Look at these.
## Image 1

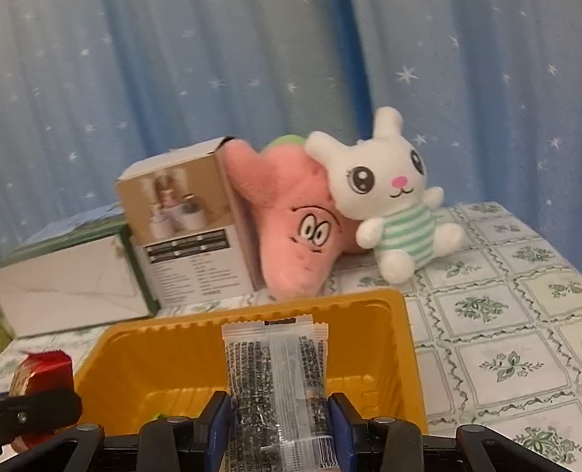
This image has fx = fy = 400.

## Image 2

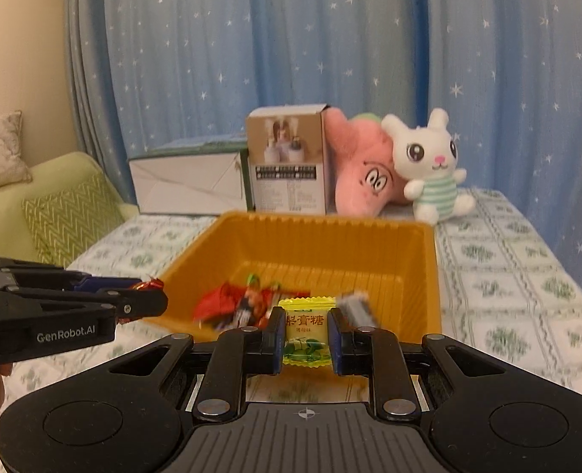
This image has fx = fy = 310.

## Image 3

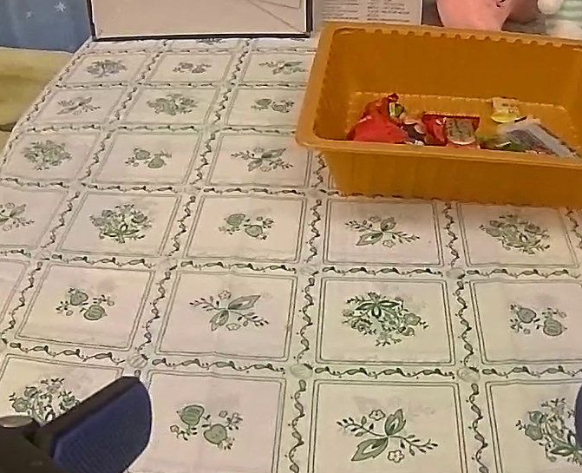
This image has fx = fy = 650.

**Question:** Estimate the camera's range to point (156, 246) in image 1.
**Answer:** 49.2 cm

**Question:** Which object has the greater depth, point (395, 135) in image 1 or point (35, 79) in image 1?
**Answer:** Point (35, 79) in image 1

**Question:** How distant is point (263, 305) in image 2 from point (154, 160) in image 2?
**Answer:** 42.1 cm

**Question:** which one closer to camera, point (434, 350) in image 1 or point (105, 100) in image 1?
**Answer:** Point (434, 350) in image 1

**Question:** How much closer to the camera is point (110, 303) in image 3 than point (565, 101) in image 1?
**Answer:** 11.7 cm

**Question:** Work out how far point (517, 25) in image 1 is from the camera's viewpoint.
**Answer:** 53.2 cm

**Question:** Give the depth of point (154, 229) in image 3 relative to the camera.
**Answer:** 49.2 cm

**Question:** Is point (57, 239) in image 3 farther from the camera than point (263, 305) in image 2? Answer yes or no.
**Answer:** Yes

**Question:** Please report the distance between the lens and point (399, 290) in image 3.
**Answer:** 43.3 cm

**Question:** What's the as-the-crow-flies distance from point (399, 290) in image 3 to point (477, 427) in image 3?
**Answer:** 11.8 cm

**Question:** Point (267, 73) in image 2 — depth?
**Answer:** 83.9 cm

